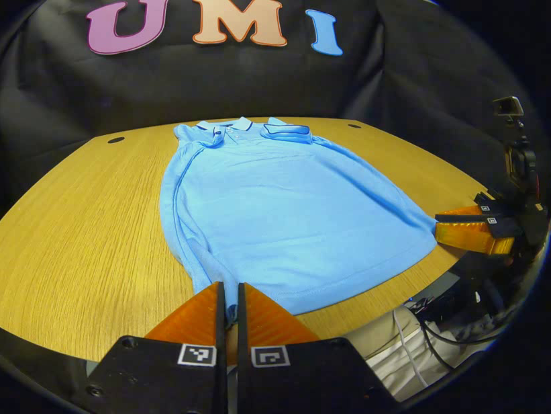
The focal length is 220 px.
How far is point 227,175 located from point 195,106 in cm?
49.6

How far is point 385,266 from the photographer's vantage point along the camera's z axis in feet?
0.584

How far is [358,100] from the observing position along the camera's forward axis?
79.0cm

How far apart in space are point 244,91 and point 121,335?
78.1cm

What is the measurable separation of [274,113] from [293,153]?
44.9cm

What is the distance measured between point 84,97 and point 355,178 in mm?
821

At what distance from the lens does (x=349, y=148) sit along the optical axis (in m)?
0.466

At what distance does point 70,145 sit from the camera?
468mm

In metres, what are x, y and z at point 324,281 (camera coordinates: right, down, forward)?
(0.042, 0.067, 0.161)

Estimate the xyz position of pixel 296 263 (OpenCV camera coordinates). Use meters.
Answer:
(0.019, 0.053, 0.176)

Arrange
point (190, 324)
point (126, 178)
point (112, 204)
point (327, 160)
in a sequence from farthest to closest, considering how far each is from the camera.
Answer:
point (327, 160), point (126, 178), point (112, 204), point (190, 324)

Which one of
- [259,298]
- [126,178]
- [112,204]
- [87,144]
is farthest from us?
[87,144]

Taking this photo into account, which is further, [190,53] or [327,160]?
[190,53]

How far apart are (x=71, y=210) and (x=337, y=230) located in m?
0.342

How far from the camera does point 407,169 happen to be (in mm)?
398

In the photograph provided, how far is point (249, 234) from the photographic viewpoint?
20.0cm

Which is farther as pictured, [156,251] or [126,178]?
[126,178]

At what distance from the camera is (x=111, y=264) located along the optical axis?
144mm

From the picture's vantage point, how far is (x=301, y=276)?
0.164m

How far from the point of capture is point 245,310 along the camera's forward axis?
0.106 m

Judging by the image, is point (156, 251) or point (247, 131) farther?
point (247, 131)

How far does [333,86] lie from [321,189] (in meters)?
0.726

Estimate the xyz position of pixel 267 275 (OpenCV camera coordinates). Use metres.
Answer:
(-0.005, 0.061, 0.162)
